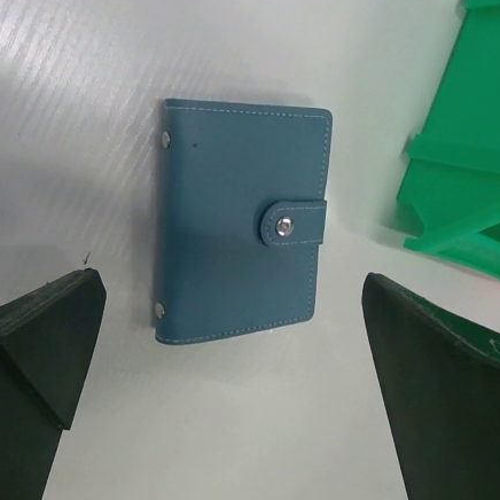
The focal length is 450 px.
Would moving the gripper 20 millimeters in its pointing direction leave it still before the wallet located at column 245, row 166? yes
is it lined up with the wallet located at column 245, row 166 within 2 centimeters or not yes
